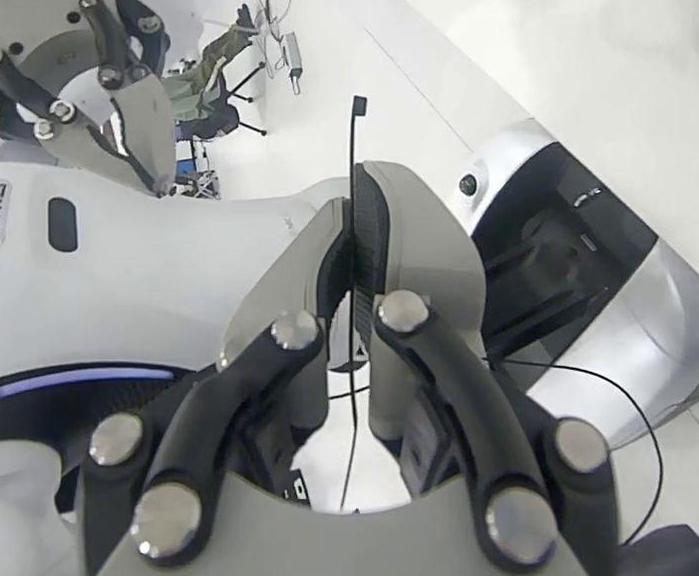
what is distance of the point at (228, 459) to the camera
7 cm

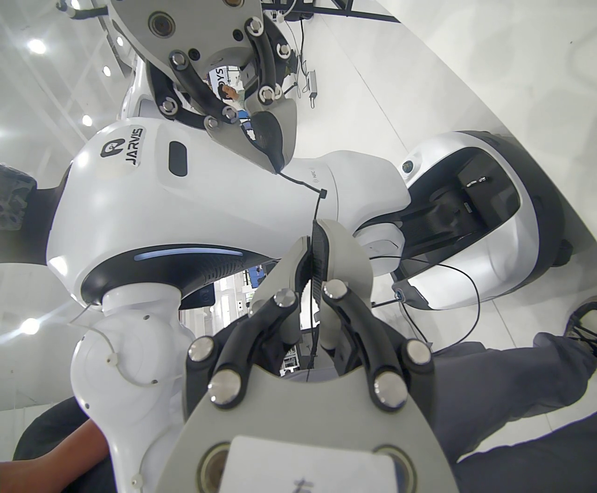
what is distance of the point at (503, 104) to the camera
25 cm

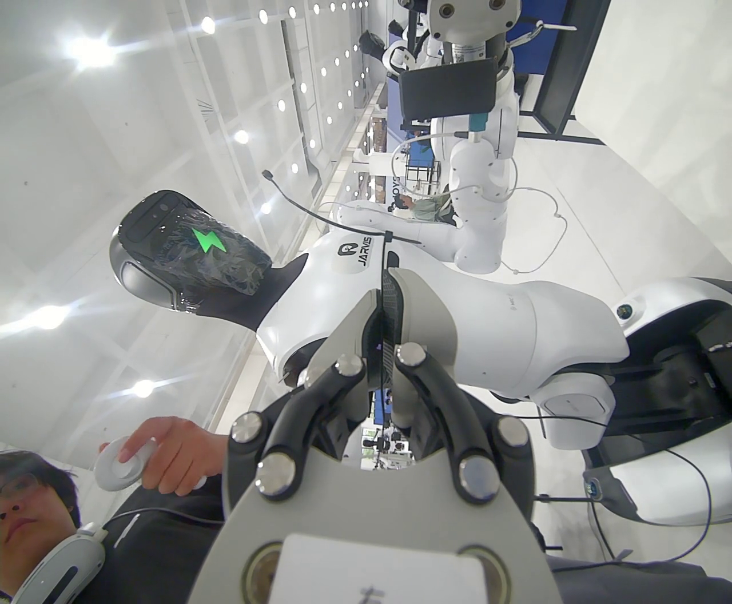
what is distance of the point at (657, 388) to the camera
70 cm

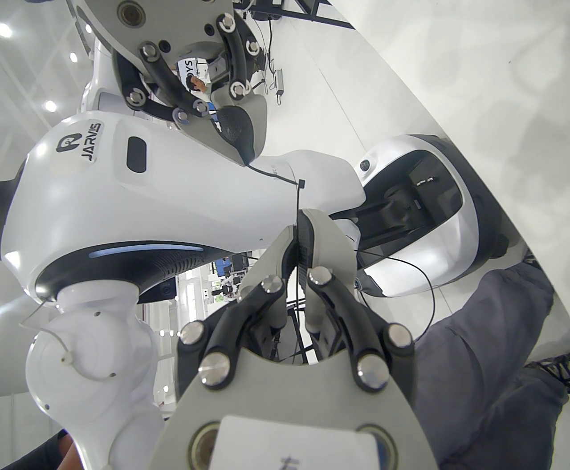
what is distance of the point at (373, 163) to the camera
87 cm

